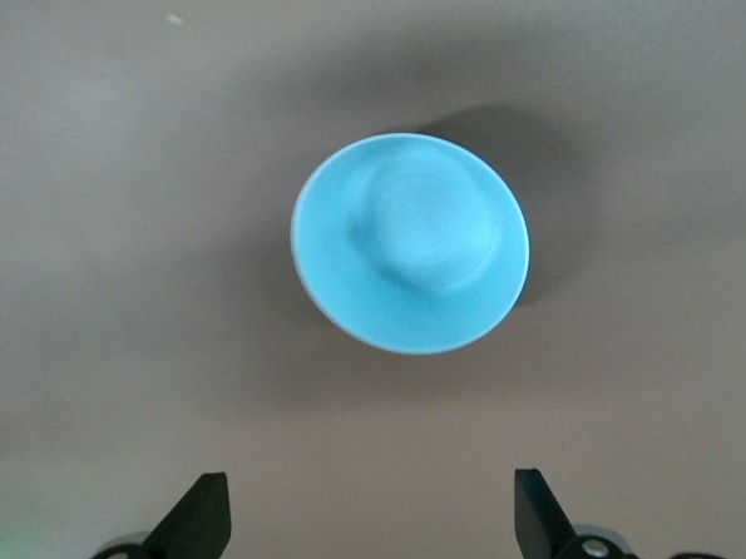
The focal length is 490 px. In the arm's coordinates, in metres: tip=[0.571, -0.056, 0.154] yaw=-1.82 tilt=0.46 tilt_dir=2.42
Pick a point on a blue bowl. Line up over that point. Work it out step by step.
Blue bowl: at (410, 243)
Going straight down, the gripper lands at: (440, 272)
Error right in the picture: about -0.018 m
Error up in the picture: about 0.017 m
Picture right, in the arm's axes = (cos(yaw), sin(yaw)) = (cos(-1.82), sin(-1.82)) = (-0.247, -0.969)
Picture up, in the arm's axes = (-sin(yaw), cos(yaw)) = (0.969, -0.247)
Move = error right * picture right + error up * picture up = -0.018 * (-0.247, -0.969) + 0.017 * (0.969, -0.247) = (0.021, 0.013) m
Target = tip + move = (0.571, -0.056) + (0.021, 0.013) = (0.592, -0.043) m
Length of the move = sqrt(0.021^2 + 0.013^2) = 0.025 m
Lined up before the move (within 0.02 m)? 0.025 >= 0.02, so no
